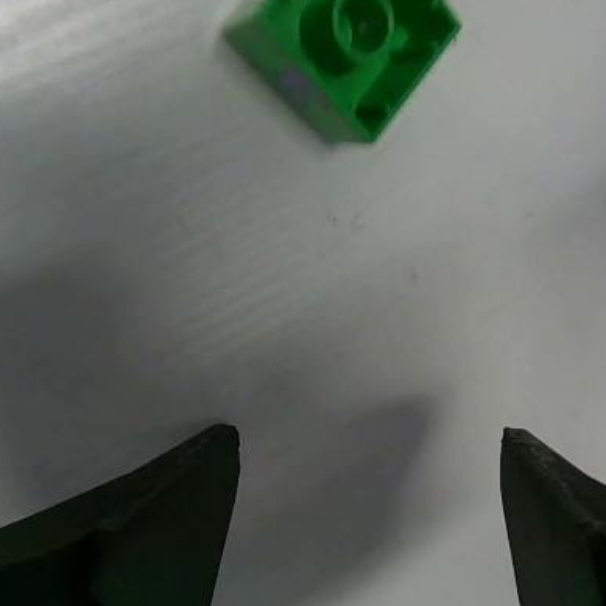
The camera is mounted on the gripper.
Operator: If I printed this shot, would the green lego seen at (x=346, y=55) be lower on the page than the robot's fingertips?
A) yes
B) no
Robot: B
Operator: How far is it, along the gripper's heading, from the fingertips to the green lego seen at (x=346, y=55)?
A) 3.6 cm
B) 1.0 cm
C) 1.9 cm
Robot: A
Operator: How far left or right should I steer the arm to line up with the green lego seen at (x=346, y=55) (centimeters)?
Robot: left 0.3 cm
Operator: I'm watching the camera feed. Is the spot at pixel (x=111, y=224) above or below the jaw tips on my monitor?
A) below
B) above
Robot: B
